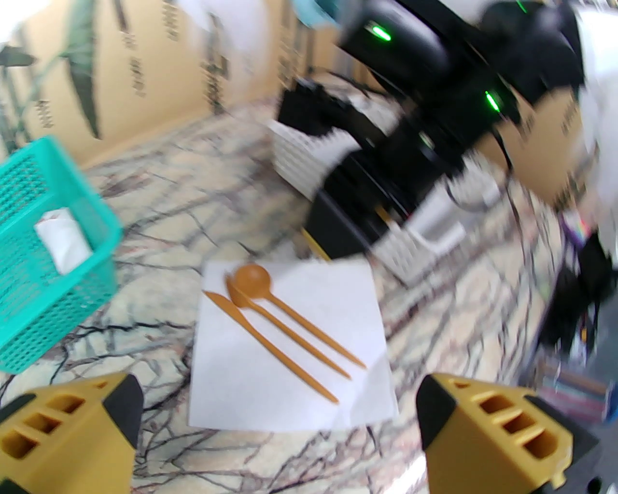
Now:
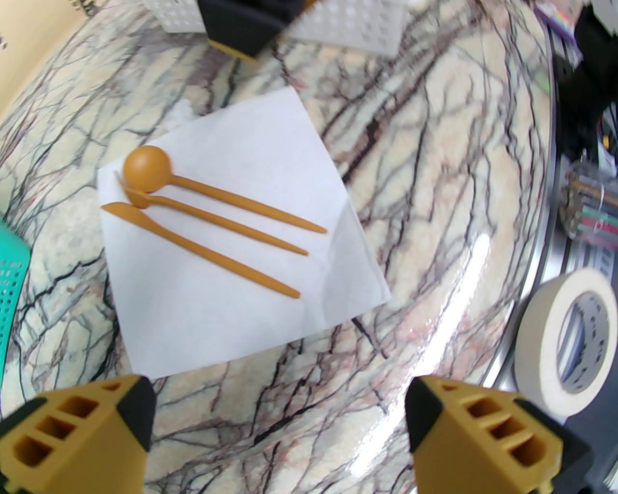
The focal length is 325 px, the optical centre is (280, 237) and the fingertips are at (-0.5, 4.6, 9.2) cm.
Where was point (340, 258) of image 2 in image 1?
[371, 387]
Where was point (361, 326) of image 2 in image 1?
[371, 432]
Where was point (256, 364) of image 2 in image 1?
[292, 439]
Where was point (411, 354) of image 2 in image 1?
[399, 458]
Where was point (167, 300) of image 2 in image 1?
[240, 377]
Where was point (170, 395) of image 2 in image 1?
[213, 444]
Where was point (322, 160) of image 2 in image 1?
[375, 320]
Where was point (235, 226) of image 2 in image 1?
[307, 345]
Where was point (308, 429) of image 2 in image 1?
[313, 492]
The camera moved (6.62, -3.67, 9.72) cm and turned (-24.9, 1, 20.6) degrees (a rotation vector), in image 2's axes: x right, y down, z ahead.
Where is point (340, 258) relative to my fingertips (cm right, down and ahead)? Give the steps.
In image 1: (371, 387)
Lens distortion: too large to triangulate
Depth by eye ≈ 22.0 cm
Right of the camera = (x - centre x) × depth / focal length = (340 - 280) × 22.0 / 325 = 4.1 cm
Down from the camera = (y - centre y) × depth / focal length = (258 - 237) × 22.0 / 325 = 1.4 cm
From the fingertips = (right, down, depth) - fingertips = (4.1, 1.4, 22.0) - (-0.5, 4.6, 9.2) = (4.6, -3.2, 12.8) cm
If I closed now, would that point be between the fingertips? no
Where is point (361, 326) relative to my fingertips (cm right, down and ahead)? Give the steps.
In image 1: (371, 432)
Lens distortion: too large to triangulate
Depth by eye ≈ 20.7 cm
Right of the camera ≈ 5.4 cm
Down from the camera ≈ 6.0 cm
From the fingertips = (right, down, depth) - fingertips = (5.4, 6.0, 20.7) - (-0.5, 4.6, 9.2) = (5.9, 1.4, 11.5) cm
If I closed now, would that point be between the fingertips? no
